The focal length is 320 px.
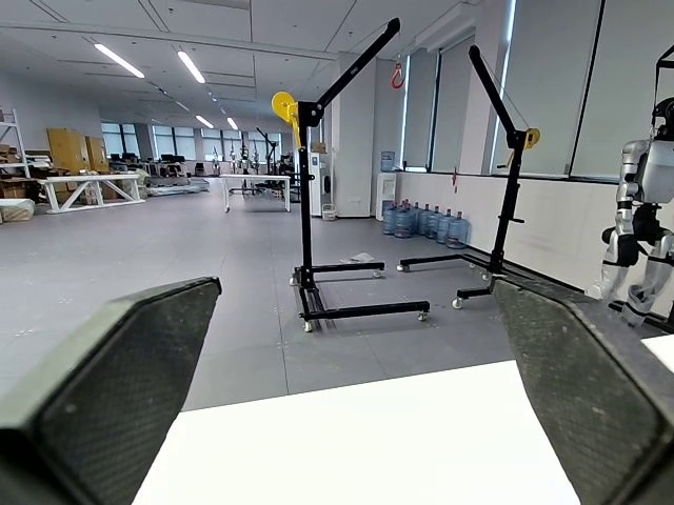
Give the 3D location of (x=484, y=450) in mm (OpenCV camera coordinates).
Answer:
(141, 190, 333)

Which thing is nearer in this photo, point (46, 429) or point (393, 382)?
point (46, 429)

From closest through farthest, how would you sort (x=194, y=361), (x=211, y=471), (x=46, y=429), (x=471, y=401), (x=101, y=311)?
(x=46, y=429)
(x=101, y=311)
(x=194, y=361)
(x=211, y=471)
(x=471, y=401)

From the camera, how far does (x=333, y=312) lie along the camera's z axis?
2.126 m

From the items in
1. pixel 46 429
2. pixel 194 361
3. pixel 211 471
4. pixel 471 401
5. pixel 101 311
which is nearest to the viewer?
pixel 46 429

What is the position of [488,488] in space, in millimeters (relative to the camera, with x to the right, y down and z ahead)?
(128, 203, 294)

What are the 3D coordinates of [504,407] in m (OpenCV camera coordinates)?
(0.190, 0.171, 0.392)

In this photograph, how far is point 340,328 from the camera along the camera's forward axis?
2122 millimetres

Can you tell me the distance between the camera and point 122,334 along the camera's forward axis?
0.060m

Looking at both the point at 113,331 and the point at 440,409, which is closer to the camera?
the point at 113,331

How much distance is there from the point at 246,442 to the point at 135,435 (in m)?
0.321

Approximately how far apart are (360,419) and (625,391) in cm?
35.5

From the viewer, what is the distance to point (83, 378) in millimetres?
51

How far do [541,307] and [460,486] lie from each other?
0.299 m

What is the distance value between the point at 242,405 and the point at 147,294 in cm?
36.4

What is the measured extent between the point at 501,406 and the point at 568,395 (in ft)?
1.263

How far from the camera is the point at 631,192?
1.332 meters

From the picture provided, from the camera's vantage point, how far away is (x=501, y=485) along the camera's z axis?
0.296 metres

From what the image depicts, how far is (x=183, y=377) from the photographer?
7.9 centimetres

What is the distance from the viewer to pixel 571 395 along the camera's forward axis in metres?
0.065

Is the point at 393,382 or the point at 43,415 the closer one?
the point at 43,415

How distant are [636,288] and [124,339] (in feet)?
6.494

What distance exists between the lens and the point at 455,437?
0.349 meters
